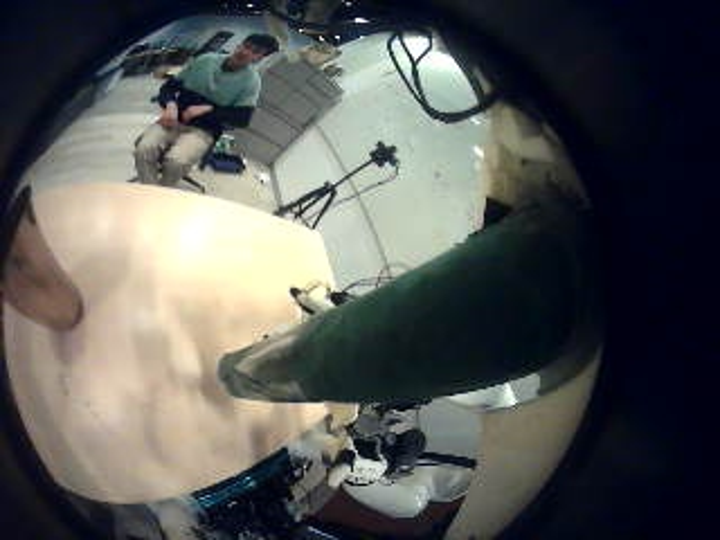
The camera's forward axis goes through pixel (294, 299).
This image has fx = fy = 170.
Measured point to point, point (262, 232) and point (246, 415) are 56.3 cm apart.
In camera coordinates, point (259, 259) has a depth of 52.6 cm.
Seen from the camera, point (178, 266) lies at a depth of 34.1 cm.
Point (291, 304) has a depth from the camera of 56.7 cm.
The straight-line distance between point (376, 273) and point (291, 304) is 84.0 cm.
